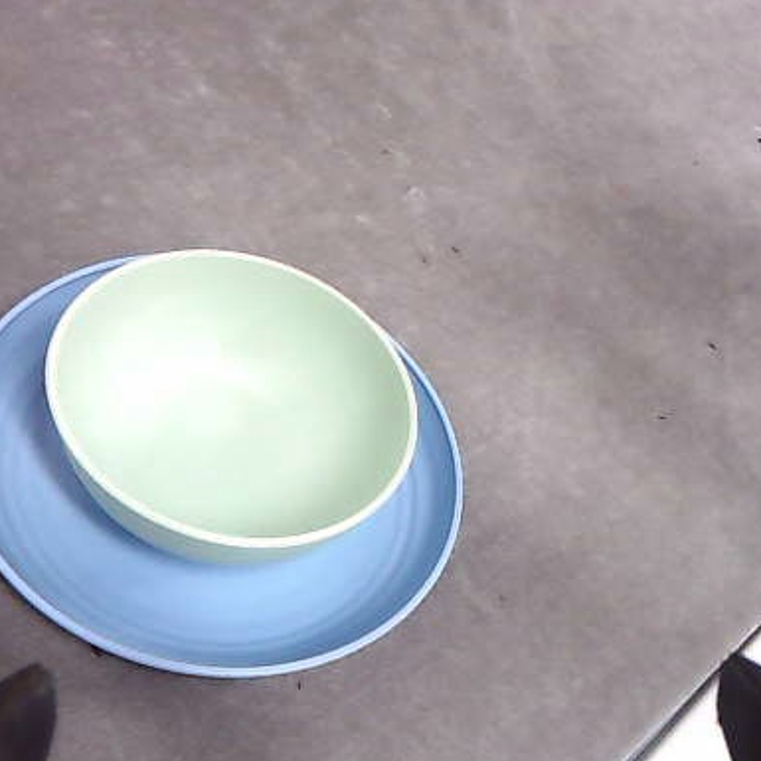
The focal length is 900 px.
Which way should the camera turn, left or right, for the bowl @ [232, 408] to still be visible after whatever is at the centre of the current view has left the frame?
left
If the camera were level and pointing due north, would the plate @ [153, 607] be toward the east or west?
west
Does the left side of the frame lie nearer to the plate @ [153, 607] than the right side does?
yes
